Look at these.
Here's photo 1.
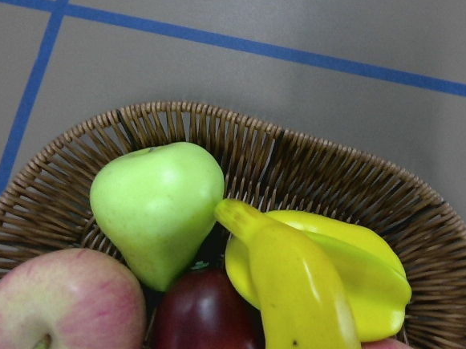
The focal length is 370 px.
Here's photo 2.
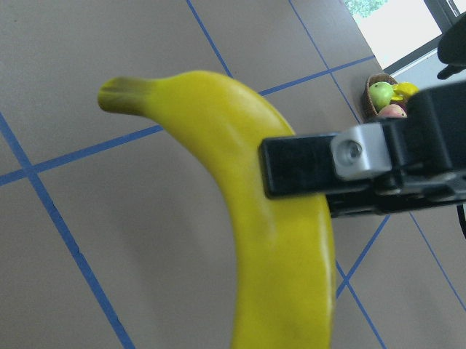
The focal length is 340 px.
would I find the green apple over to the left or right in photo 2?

Right

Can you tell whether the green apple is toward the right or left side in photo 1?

Left

